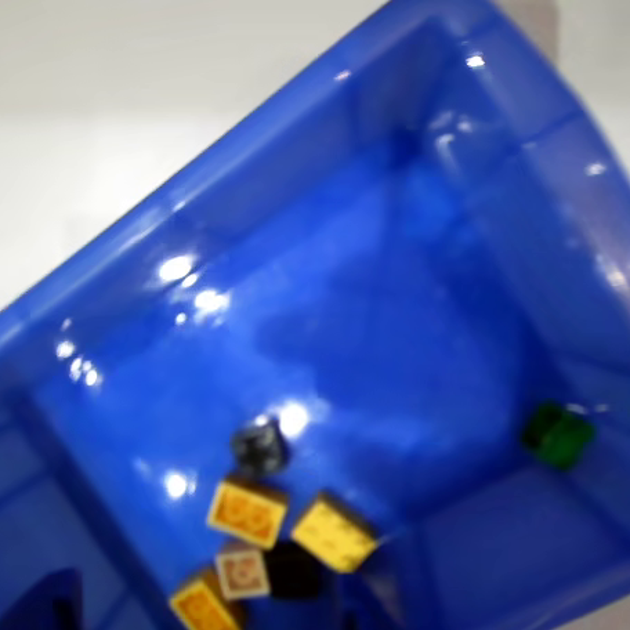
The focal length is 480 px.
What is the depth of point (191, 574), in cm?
20.3
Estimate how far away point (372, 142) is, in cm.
16.5
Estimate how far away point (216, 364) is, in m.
0.192
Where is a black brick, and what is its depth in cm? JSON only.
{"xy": [290, 569], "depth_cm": 18.1}
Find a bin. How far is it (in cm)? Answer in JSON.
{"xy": [594, 247], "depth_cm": 10.8}
